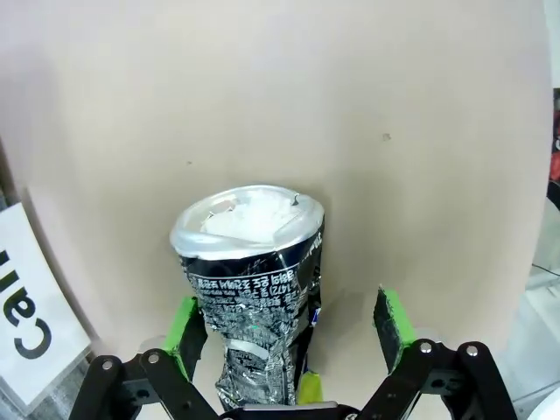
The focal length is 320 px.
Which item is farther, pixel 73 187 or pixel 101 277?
pixel 101 277

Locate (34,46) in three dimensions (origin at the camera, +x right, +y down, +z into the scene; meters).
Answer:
(-0.132, -0.092, 0.115)

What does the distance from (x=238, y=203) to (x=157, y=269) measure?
0.244 feet

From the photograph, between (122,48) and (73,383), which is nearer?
(122,48)

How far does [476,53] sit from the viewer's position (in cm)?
10.7

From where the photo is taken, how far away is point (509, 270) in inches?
5.87

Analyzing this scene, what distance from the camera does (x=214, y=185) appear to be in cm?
14.1

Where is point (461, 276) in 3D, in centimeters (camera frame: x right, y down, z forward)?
(9.9, 3.3, 15.2)

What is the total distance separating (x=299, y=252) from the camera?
9.8 centimetres

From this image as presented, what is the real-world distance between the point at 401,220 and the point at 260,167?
6.9cm

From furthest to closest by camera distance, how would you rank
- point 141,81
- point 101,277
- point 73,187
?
point 101,277 > point 73,187 > point 141,81

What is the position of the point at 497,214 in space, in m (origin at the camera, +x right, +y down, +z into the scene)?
(0.111, -0.001, 0.136)

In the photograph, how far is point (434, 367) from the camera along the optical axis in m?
0.088

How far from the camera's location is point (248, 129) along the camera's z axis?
0.426 feet

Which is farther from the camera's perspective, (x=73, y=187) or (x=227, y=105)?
(x=73, y=187)

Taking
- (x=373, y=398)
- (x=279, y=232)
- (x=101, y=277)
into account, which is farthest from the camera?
(x=101, y=277)

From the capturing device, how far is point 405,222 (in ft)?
0.466

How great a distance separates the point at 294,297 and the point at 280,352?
0.029m

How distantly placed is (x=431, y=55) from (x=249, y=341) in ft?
0.451

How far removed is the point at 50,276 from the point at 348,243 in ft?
0.598

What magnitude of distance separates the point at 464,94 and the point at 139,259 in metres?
0.181

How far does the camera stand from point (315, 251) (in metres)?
0.109

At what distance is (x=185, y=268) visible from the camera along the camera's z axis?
0.102 metres
